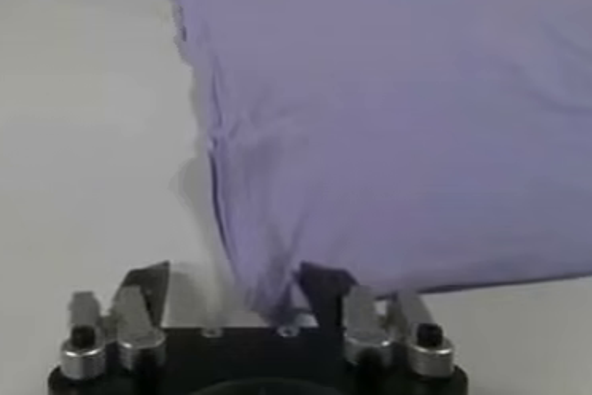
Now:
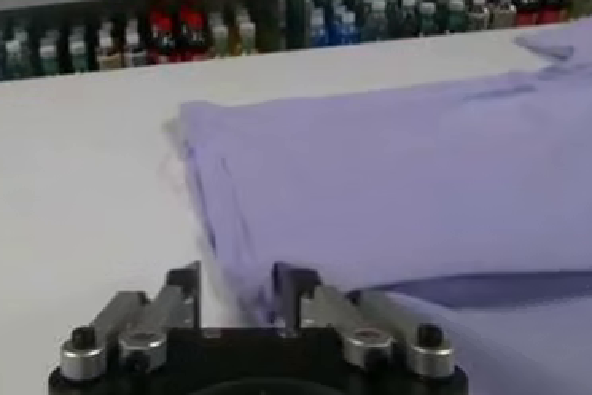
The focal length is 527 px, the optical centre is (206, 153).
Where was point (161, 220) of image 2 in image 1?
[107, 73]
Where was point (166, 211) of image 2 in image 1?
[112, 67]
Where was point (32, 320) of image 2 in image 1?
[0, 127]
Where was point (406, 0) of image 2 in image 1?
out of view
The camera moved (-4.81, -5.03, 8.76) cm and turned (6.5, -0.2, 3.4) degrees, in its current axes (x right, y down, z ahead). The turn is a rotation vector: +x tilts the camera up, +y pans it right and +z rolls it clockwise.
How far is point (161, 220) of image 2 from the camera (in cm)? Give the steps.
Same point in image 1: (107, 73)
Lens distortion: small
Corrected for the turn = (107, 73) rotated by (-6.5, 0.2, -3.4) degrees = (107, 139)
Shift in y = 139 − 220 = -81 px
Pixels from centre = 139 − 153 = -14 px
Depth = (focal length × move down − pixels from centre × move ahead) / shift = (527 × (-5.03) − (-14) × 8.76) / (-81) = (-2650.81 − (-122.64)) / (-81) = -2528.17 / (-81) = 31.2 cm
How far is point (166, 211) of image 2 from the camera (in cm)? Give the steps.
Same point in image 1: (112, 67)
Lens distortion: small
Corrected for the turn = (112, 67) rotated by (-6.5, 0.2, -3.4) degrees = (112, 133)
Shift in y = 133 − 211 = -78 px
Pixels from centre = 133 − 153 = -20 px
Depth = (focal length × move down − pixels from centre × move ahead) / shift = (527 × (-5.03) − (-20) × 8.76) / (-78) = (-2650.81 − (-175.2)) / (-78) = -2475.61 / (-78) = 31.7 cm
